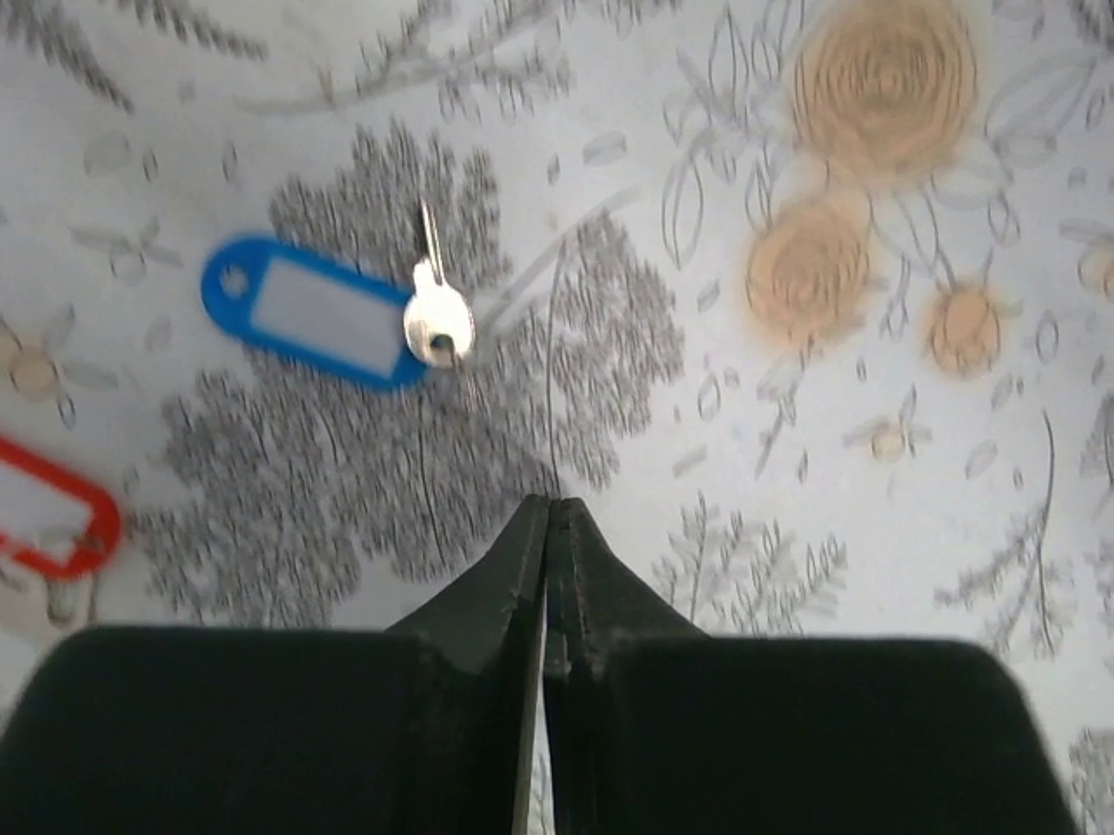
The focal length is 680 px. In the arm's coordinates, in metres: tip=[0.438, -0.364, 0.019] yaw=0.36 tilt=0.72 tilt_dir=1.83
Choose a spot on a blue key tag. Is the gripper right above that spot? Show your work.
Blue key tag: at (275, 296)
Spot straight below the gripper: (542, 505)
Error right in the image ≈ -0.055 m
Error up in the image ≈ 0.046 m
Image right, in the arm's axes = (cos(yaw), sin(yaw)) = (cos(0.36), sin(0.36)) = (0.936, 0.352)
Image up, in the arm's axes = (-sin(yaw), cos(yaw)) = (-0.352, 0.936)
Move = error right · image right + error up · image up = -0.055 · (0.936, 0.352) + 0.046 · (-0.352, 0.936) = (-0.068, 0.024) m
Goal = tip + move = (0.438, -0.364) + (-0.068, 0.024) = (0.370, -0.340) m
Length of the move = √((-0.068)² + 0.024²) = 0.072 m
Lined up (within 0.02 m)? 0.072 ≥ 0.02, so no
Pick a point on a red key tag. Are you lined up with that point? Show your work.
Red key tag: at (60, 522)
Spot straight below the gripper: (542, 505)
Error right in the image ≈ -0.105 m
Error up in the image ≈ -0.002 m
Image right, in the arm's axes = (cos(yaw), sin(yaw)) = (cos(0.36), sin(0.36)) = (0.936, 0.352)
Image up, in the arm's axes = (-sin(yaw), cos(yaw)) = (-0.352, 0.936)
Move = error right · image right + error up · image up = -0.105 · (0.936, 0.352) + (-0.002) · (-0.352, 0.936) = (-0.098, -0.039) m
Goal = tip + move = (0.438, -0.364) + (-0.098, -0.039) = (0.340, -0.403) m
Length of the move = √((-0.098)² + (-0.039)²) = 0.105 m
Lined up (within 0.02 m)? 0.105 ≥ 0.02, so no
